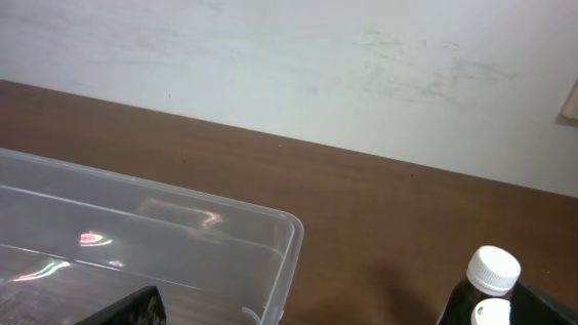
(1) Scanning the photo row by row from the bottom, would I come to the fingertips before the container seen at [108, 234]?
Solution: Yes.
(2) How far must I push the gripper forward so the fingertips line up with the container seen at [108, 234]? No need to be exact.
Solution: ~7 inches.
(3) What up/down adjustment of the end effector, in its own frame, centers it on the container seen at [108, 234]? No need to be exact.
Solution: Down: 3 inches.
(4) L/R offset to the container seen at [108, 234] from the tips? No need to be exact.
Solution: Left: 7 inches.
